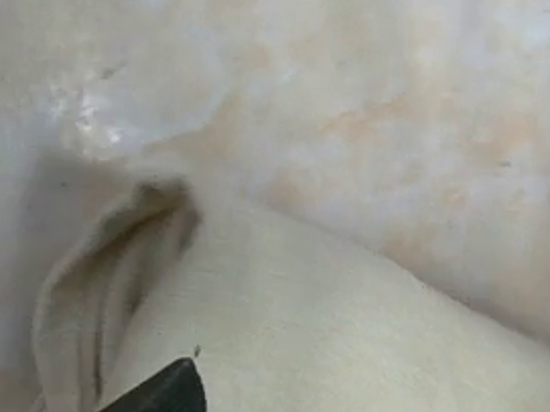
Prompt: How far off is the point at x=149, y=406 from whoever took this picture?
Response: 4.8 in

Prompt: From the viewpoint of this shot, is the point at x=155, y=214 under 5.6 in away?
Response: nope

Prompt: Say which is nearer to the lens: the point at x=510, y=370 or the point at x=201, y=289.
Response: the point at x=201, y=289

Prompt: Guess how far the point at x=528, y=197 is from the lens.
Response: 10.8 in

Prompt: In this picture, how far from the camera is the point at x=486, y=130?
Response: 10.2 in

